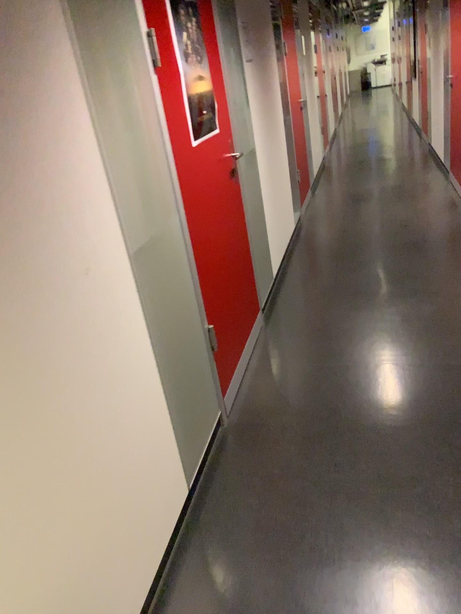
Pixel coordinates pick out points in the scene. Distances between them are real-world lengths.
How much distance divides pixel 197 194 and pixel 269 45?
2431mm

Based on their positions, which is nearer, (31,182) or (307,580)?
(31,182)

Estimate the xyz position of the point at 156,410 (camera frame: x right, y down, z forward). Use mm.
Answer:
(-238, 357, 1657)

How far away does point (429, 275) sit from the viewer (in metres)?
3.47

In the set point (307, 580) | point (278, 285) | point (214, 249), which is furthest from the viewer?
point (278, 285)

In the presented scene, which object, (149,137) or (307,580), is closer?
(307,580)

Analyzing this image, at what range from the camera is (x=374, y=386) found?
2.43 meters

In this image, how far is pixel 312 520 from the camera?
1.77 meters

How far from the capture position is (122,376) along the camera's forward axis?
57.3 inches

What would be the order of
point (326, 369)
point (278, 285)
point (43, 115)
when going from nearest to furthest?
1. point (43, 115)
2. point (326, 369)
3. point (278, 285)

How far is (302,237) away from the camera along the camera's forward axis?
15.8 feet

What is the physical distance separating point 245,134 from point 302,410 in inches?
65.7

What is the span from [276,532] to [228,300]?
1167 mm

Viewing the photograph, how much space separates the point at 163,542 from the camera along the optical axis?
167 centimetres

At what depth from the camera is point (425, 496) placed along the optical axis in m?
1.79

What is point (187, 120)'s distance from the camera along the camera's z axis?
2.11 m

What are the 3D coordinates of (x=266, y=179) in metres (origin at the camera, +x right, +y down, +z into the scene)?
(0.26, -0.86, 3.63)

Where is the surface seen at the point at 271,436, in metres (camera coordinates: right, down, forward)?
(0.18, 0.59, 2.22)

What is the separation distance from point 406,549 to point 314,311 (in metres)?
1.80

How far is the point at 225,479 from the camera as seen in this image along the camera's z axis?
202 centimetres

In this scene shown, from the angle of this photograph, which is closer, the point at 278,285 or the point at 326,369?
the point at 326,369

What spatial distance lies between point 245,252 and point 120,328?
1570 millimetres

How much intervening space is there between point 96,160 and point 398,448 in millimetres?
1550
